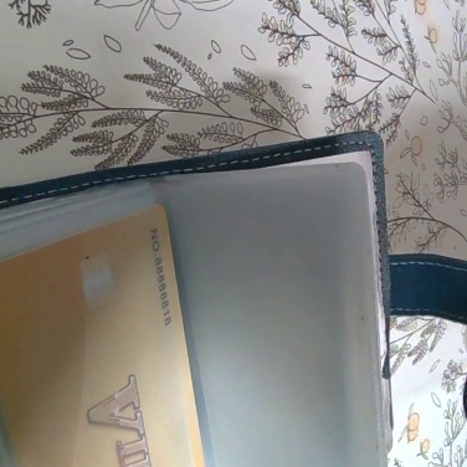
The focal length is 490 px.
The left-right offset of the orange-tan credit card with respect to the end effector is 3 centimeters left.
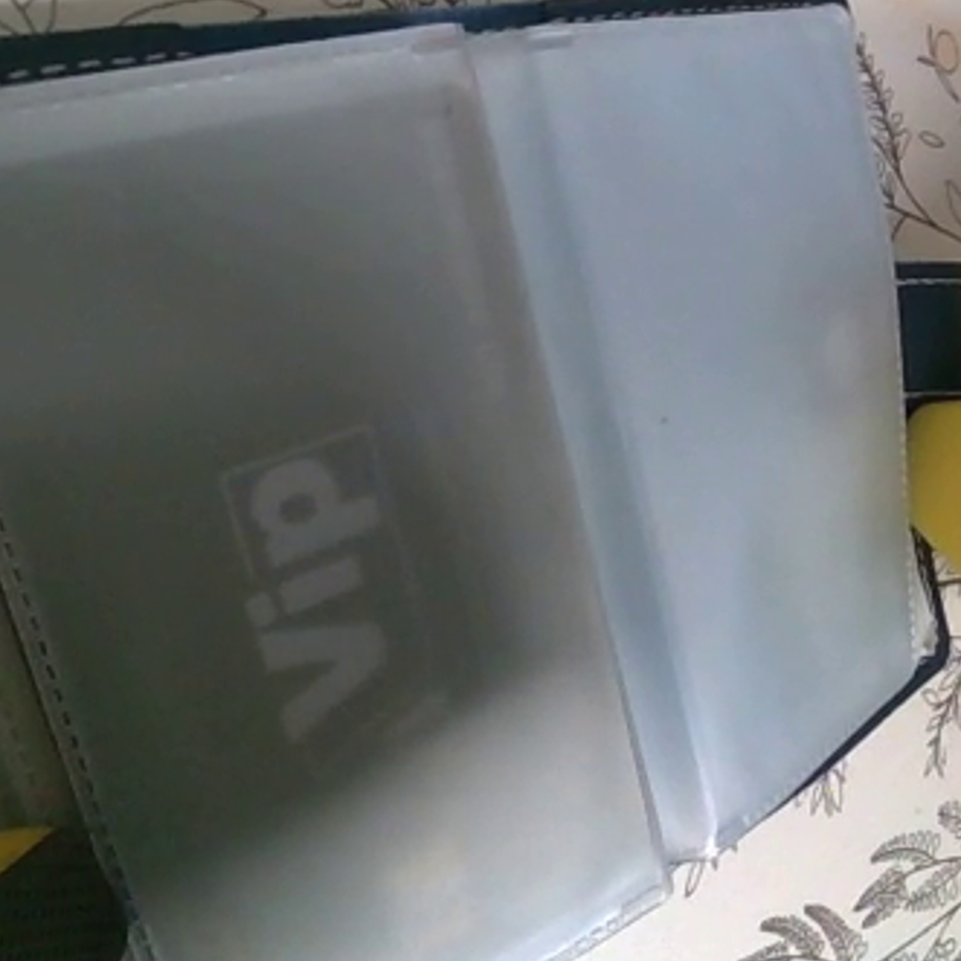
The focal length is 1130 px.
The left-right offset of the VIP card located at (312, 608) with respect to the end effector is 2 centimeters left.
